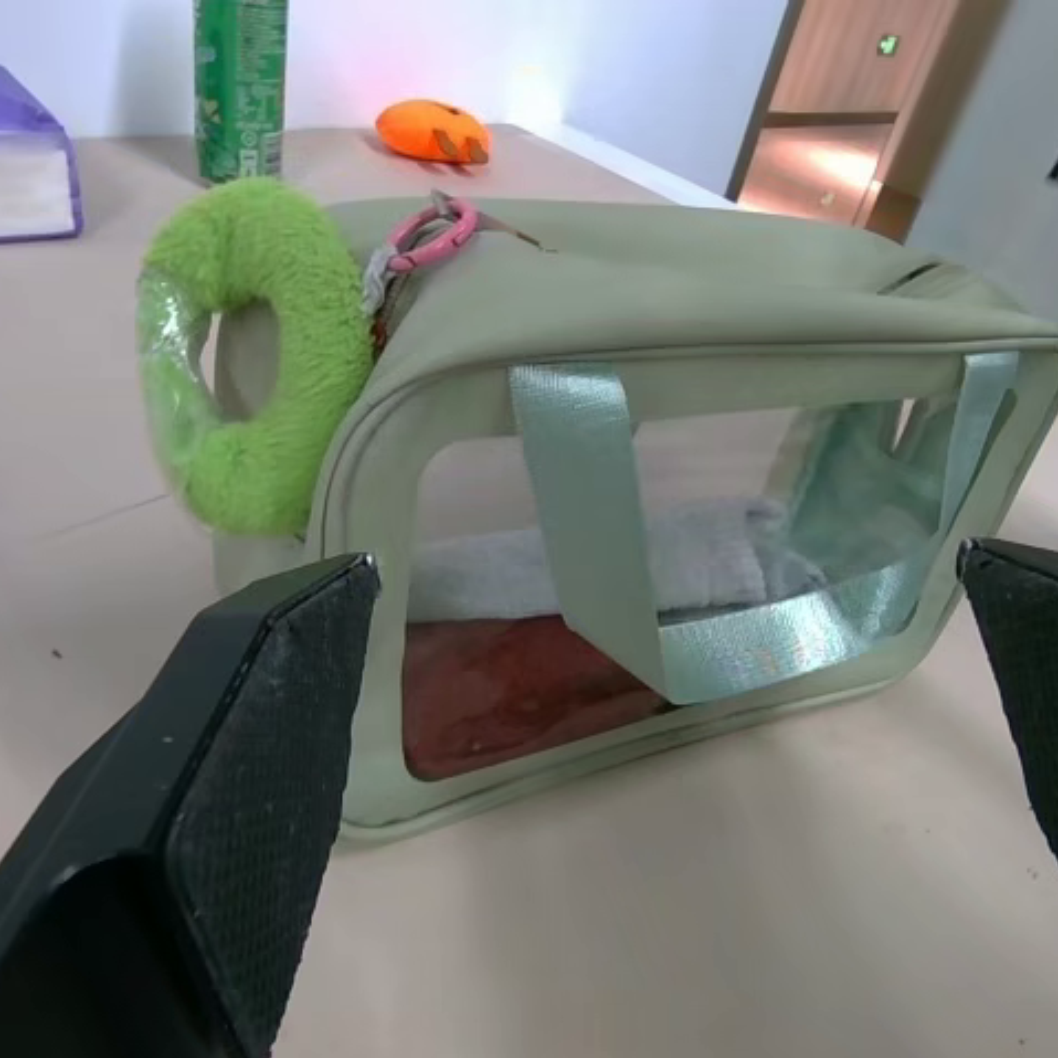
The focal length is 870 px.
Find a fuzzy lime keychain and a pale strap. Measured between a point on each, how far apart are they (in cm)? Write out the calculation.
Fuzzy lime keychain: at (252, 241), depth ≈ 17.1 cm
Pale strap: at (573, 407), depth ≈ 17.9 cm
Difference across the image ≈ 7.1 cm
Depth difference = 17.9 - 17.1 = 0.8 cm
Distance = √(difference across the image² + depth difference²) = √(7.1² + 0.8²) = 7.1 cm
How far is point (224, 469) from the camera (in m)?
0.17
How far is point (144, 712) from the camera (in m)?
0.07
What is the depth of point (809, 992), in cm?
22.8
